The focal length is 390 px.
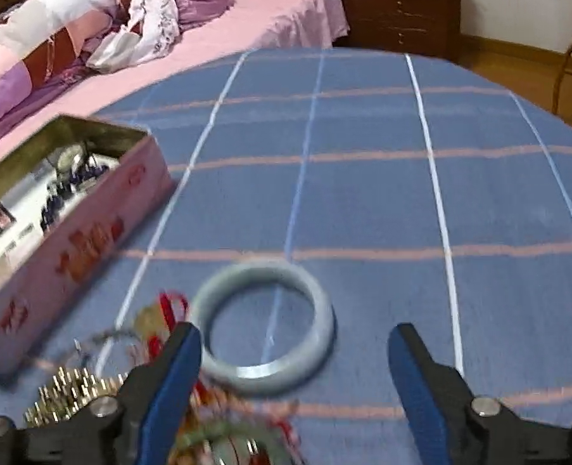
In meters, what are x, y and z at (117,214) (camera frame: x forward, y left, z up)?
(0.243, 0.113, 0.012)

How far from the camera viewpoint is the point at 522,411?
13.2 cm

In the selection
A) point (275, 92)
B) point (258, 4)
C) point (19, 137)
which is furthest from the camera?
point (258, 4)

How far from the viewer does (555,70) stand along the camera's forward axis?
4.942 feet

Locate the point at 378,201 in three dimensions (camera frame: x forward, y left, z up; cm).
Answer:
(23.7, -5.8, 1.9)

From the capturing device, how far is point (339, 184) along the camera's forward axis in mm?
254

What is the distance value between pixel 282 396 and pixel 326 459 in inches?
1.42

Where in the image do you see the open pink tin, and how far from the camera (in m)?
(73, 262), 0.219 m

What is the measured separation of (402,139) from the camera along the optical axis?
0.273m

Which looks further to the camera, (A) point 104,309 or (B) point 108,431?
(A) point 104,309

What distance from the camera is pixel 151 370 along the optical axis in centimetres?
8.7

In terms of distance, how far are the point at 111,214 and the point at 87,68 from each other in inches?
38.81

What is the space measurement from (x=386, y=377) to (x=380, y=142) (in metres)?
0.175

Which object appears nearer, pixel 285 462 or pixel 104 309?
pixel 285 462

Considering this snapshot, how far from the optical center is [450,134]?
0.267m

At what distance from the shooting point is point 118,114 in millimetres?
374

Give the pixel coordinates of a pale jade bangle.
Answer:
(266,328)

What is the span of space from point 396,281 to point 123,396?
0.152 meters

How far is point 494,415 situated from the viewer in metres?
0.067
